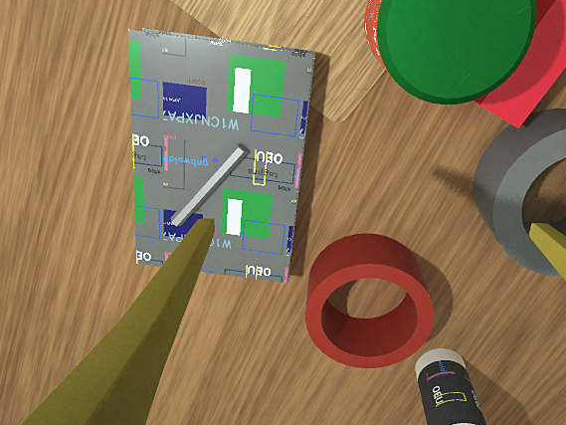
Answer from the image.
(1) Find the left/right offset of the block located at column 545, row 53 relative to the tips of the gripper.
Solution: 12.5 centimeters right
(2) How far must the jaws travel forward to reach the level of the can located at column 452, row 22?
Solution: ~9.4 centimeters
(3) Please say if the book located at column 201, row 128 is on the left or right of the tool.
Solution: Left
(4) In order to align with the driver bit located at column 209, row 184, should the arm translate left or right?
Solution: Left
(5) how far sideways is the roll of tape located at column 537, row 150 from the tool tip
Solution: 12.9 centimeters right
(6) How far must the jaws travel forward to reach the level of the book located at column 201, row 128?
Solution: ~18.7 centimeters
